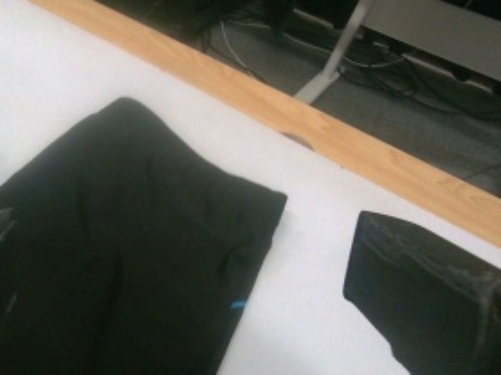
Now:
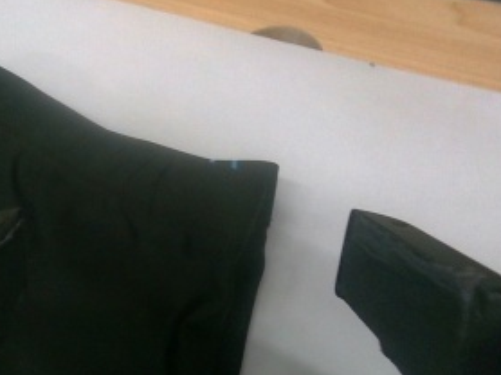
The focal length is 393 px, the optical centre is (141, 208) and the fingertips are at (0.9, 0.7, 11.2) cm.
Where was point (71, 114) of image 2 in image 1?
[181, 142]
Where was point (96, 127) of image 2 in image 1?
[195, 154]
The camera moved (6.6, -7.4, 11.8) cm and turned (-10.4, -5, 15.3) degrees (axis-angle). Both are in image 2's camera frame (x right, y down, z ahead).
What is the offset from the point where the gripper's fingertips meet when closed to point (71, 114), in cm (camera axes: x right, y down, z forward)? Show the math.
Same point in image 1: (181, 142)
Lens distortion: small
Without the rotation = (181, 142) rotated by (10.4, 5, -15.3) degrees = (189, 51)
Disparity in x = 189 - 71 = 118 px
Pixels from centre = 189 - 141 = 48 px
Depth = (focal length * move right - pixels from centre * move ahead) / disparity = (393 * 6.6 - 48 * 11.8) / 118 = (2593.8 - 566.4) / 118 = 2027.4 / 118 = 17.2 cm
Right of the camera = (x - centre x) * depth / focal length = (71 - 141) * 17.2 / 393 = -3.1 cm
Down from the camera = (y - centre y) * depth / focal length = (114 - 208) * 17.2 / 393 = -4.1 cm
Offset = (right, down, depth) - fingertips = (-3.1, -4.1, 17.2) - (0.9, 0.7, 11.2) = (-4.0, -4.8, 6.0) cm
If I closed now, would that point be between the fingertips? no
